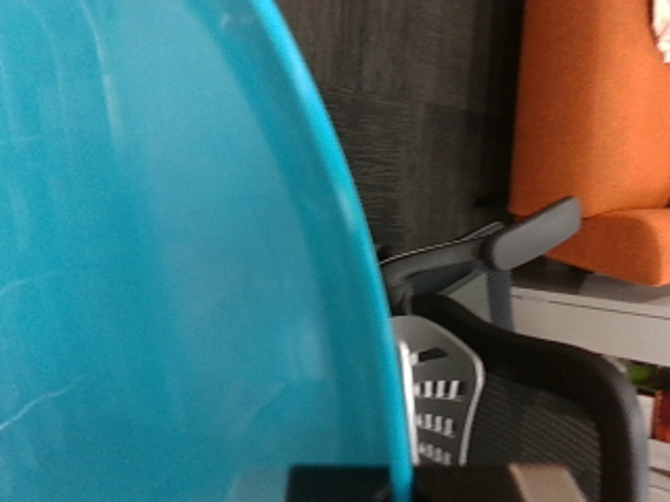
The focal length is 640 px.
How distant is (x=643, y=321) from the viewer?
164.4cm

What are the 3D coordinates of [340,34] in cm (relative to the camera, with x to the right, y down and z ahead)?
(-1.3, -50.9, 151.6)

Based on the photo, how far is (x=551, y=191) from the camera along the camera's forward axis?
65.59 inches

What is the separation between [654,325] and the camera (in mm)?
1626

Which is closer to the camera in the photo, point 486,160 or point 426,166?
point 426,166

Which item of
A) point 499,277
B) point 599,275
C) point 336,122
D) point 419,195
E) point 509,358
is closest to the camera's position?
point 509,358

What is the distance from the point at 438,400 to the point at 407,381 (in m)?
0.057

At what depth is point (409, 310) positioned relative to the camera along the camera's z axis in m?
0.941

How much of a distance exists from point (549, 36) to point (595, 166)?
1.206 ft

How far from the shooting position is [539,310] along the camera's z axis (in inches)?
72.10

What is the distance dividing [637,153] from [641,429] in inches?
49.58

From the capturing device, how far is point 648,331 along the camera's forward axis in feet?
5.364

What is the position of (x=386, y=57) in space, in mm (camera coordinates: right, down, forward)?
(102, -488, 1626)

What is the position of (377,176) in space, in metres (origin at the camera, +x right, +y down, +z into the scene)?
(0.082, -0.189, 1.646)

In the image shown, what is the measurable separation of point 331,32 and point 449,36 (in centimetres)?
44.5

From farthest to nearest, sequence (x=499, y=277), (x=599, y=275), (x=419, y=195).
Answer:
1. (x=599, y=275)
2. (x=419, y=195)
3. (x=499, y=277)

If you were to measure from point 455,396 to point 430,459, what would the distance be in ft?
0.345

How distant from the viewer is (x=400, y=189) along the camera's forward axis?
1.711m

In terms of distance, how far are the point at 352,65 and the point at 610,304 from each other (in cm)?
91.6

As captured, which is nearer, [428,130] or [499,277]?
[499,277]

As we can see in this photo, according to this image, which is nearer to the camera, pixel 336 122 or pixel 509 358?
pixel 509 358

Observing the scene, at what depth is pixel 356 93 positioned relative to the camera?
1.571m

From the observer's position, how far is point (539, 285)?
195.8cm
